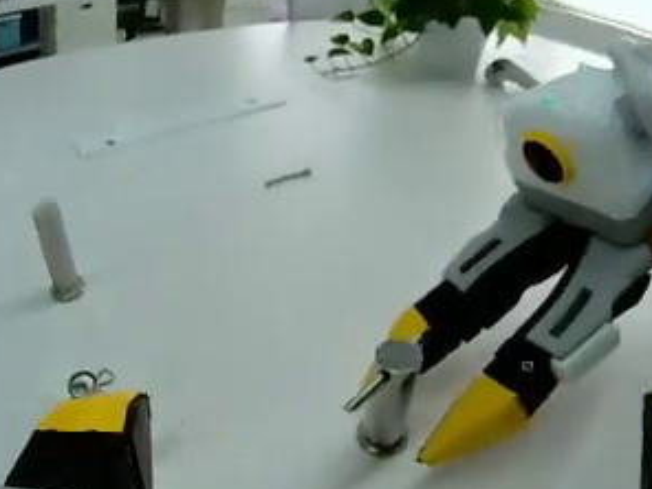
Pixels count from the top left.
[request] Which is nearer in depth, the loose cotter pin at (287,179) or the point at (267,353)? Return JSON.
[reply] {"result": "point at (267,353)"}
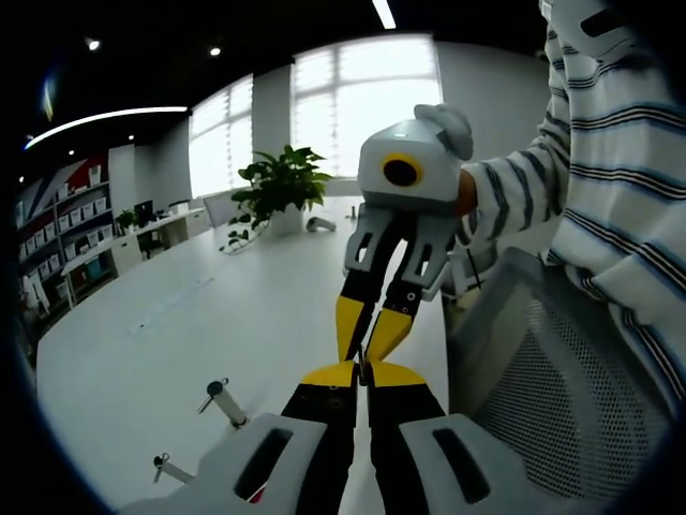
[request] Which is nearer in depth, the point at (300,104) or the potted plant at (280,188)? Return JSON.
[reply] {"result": "potted plant at (280,188)"}
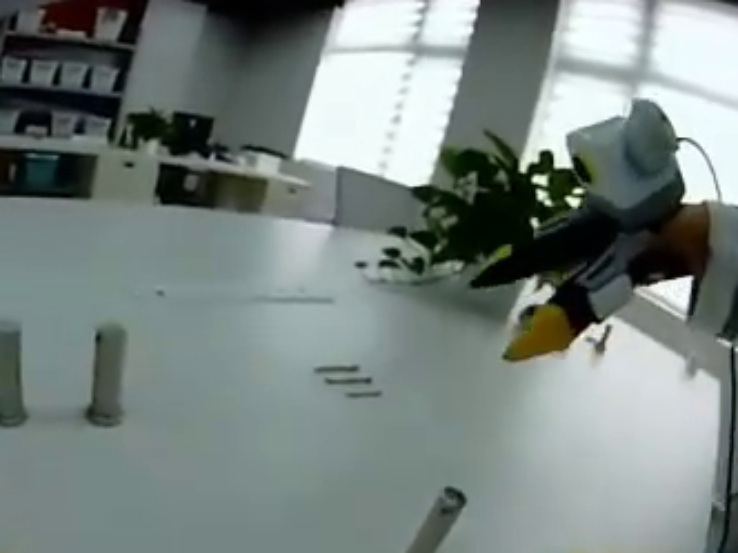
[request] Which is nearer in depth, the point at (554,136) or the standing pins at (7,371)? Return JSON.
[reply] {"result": "standing pins at (7,371)"}
